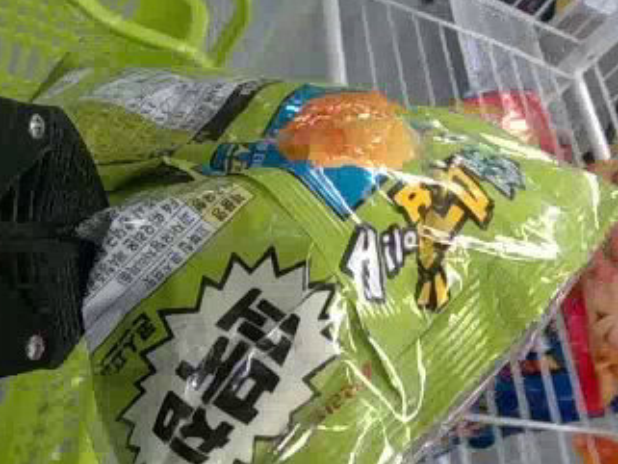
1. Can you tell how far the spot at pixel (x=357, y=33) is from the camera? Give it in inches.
86.0
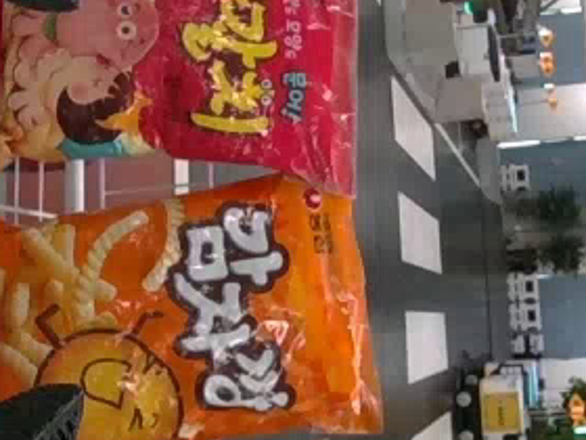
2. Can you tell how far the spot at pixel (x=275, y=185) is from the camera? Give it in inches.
19.5
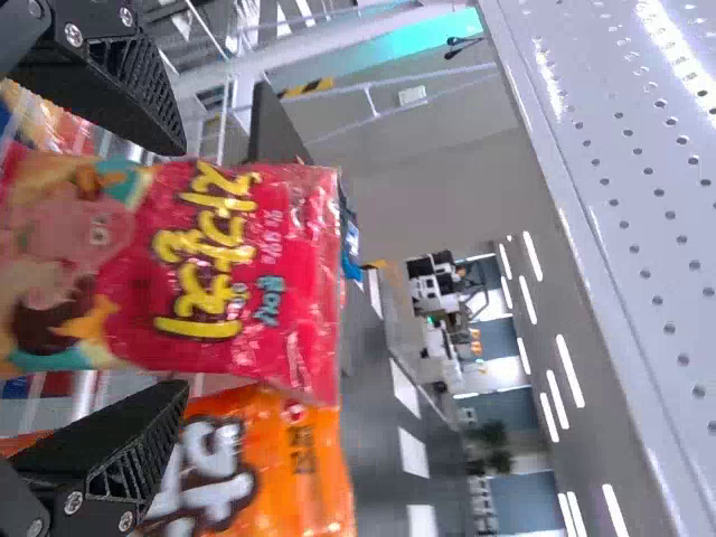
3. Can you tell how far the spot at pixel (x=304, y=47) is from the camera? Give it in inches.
16.4
